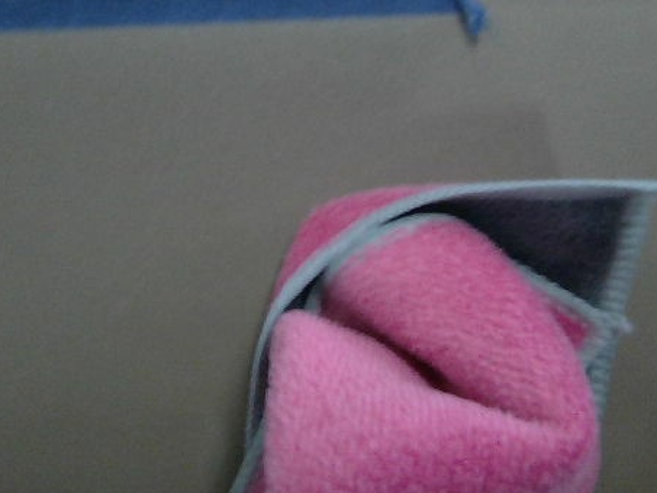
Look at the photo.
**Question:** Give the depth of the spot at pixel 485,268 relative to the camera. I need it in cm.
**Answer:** 14.8 cm.

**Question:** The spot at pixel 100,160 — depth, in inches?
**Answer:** 6.8 in.

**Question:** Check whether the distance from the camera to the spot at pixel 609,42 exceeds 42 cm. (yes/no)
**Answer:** No.

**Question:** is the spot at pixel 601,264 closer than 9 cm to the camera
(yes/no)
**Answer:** No.

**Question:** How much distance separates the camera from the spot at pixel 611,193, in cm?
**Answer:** 17.2 cm.

